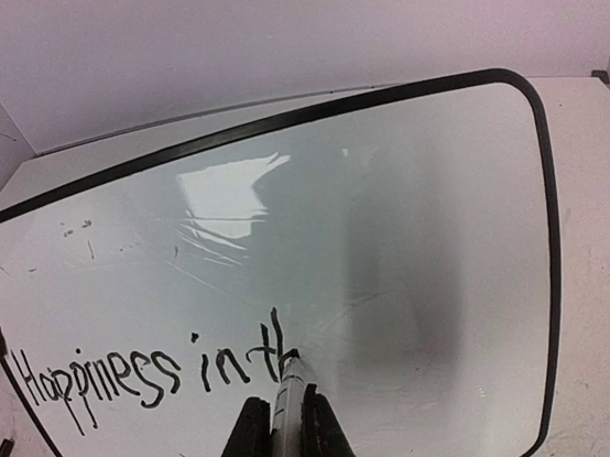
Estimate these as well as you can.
Q: For this image, determine the depth of the surface at (456, 235). Answer in a sentence.
A: It's about 143 millimetres away.
Q: For this image, determine the depth of the surface at (485, 250). Answer in a sentence.
A: It's about 144 millimetres away.
Q: For this image, determine the depth of the surface at (65, 231). Answer in a sentence.
A: It's about 145 millimetres away.
Q: For this image, determine the depth of the surface at (76, 34). Answer in a sentence.
A: It's about 515 millimetres away.
Q: For this image, determine the depth of the surface at (368, 289). Answer in a sentence.
A: It's about 149 millimetres away.
Q: For this image, determine the depth of the surface at (275, 76). Answer in a sentence.
A: It's about 566 millimetres away.
Q: How much distance separates the camera from the surface at (362, 121)? Tell me briefly.
A: About 135 millimetres from the camera.
